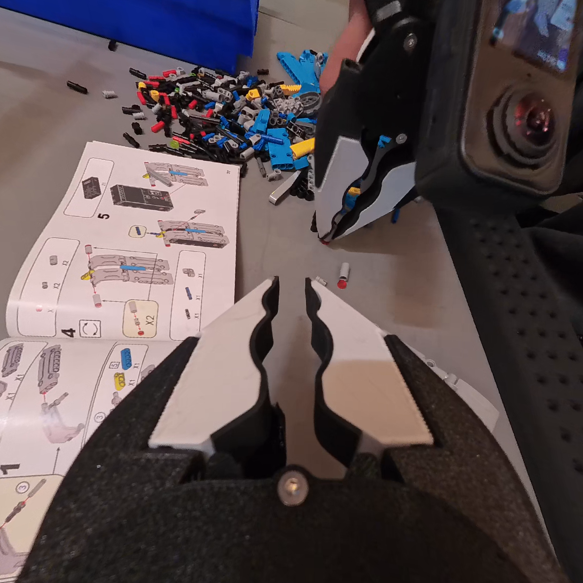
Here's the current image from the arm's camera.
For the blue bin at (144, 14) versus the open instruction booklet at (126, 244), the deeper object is the blue bin.
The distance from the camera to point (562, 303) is 30.2 cm.
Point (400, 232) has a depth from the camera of 30.4 cm.
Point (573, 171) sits 31.8 cm from the camera.
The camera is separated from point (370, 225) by 29.6 cm.
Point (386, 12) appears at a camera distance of 12.4 cm.
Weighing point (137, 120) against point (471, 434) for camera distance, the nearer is point (471, 434).
